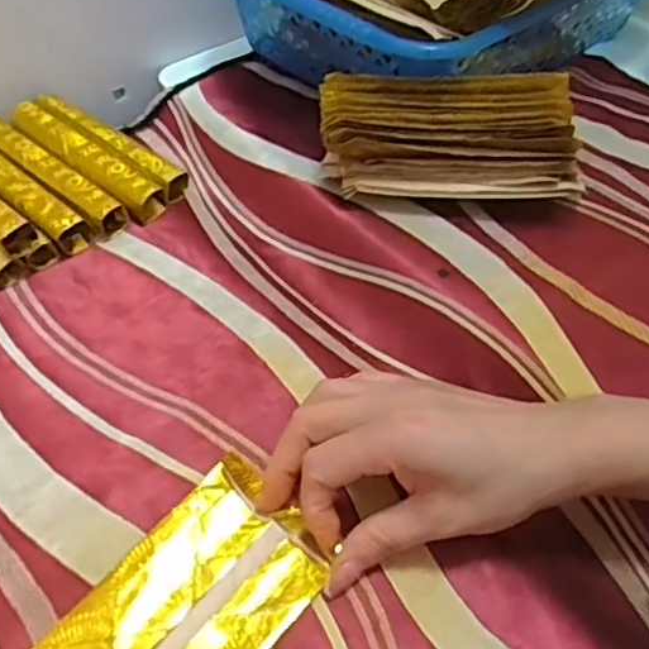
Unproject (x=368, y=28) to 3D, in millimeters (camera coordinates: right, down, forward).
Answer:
(26, -175, 422)

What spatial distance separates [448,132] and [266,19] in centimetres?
18.2

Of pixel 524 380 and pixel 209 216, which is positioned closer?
pixel 524 380

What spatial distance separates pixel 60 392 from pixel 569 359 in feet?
0.862

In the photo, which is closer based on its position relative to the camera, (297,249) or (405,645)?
(405,645)

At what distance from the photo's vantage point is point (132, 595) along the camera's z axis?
1.027 ft

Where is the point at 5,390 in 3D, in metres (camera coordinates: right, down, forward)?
(-0.161, 0.033, 0.389)

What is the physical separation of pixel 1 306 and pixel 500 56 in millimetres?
344

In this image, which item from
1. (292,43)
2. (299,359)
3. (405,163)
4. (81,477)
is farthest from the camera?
(292,43)

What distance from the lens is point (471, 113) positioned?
1.406 ft

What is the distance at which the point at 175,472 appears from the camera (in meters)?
0.353

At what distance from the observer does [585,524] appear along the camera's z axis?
339 mm

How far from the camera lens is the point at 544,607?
30.7 centimetres

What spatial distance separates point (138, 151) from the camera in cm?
48.4

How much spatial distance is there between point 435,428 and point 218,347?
0.502 feet

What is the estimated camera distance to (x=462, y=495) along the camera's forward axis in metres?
0.291

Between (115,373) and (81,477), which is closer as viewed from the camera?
(81,477)

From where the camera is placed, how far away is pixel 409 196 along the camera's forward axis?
1.480ft

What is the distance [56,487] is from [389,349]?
17.9cm

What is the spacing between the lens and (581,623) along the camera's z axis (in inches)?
11.89

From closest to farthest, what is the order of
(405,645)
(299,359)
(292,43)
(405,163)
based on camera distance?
(405,645), (299,359), (405,163), (292,43)

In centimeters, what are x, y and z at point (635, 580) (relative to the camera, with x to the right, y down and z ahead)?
(14.1, 11.6, 32.2)

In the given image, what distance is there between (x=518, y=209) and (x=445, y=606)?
24.9cm
